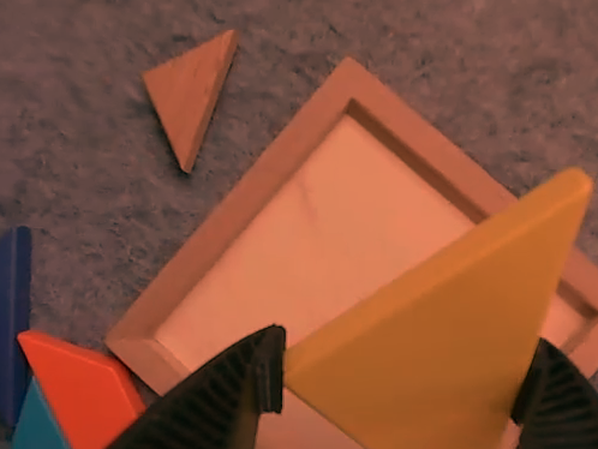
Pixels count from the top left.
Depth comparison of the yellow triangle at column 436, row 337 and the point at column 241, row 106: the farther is the point at column 241, row 106.
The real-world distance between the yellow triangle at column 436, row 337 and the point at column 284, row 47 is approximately 4.6 inches.
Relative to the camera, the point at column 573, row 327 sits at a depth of 6.5 inches.
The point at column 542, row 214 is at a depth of 3.4 inches.
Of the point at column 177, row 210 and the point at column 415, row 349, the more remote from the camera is the point at column 177, row 210.
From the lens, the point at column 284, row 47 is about 7.1 inches away.
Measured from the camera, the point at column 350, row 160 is 6.9 inches away.
